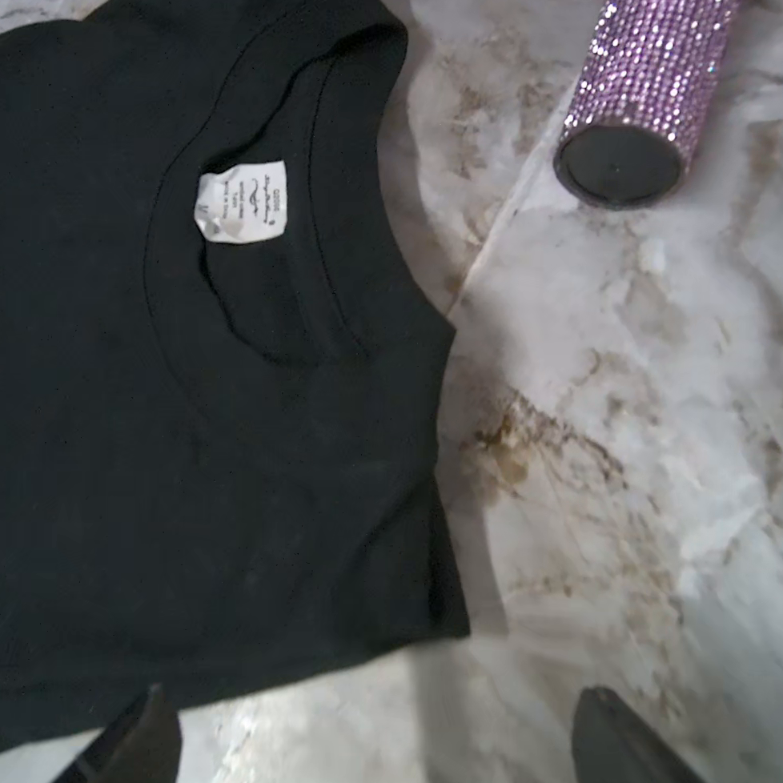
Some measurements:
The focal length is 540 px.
The black t-shirt at pixel (158, 401) - up or down from the gripper's centerline in the wrist image?
=> up
The glittery pink-handled microphone at pixel (632, 127) - up or down from the gripper's centerline in the wrist image?
=> up
For the black t-shirt at pixel (158, 401), what's the left/right correction for the gripper (centimeters)? Just the number. Count right as positive.
=> -7.1
How far must the jaws travel forward to reach the level of the black t-shirt at pixel (158, 401) (centimeters)? Just the number.
=> 8.9
To grab the glittery pink-handled microphone at pixel (632, 127), do I steer left or right?
=> right
